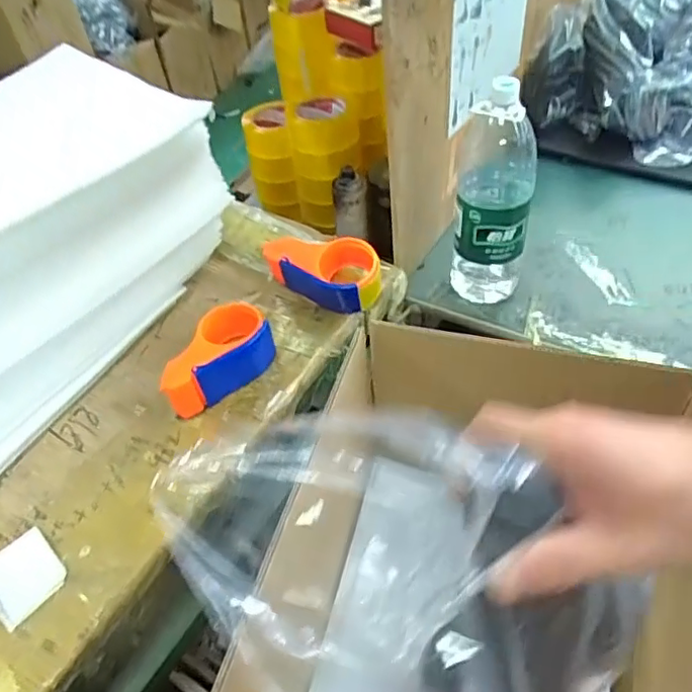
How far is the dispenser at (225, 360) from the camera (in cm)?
76.1
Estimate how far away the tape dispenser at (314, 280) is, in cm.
84.6
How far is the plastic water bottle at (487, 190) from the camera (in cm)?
87.8
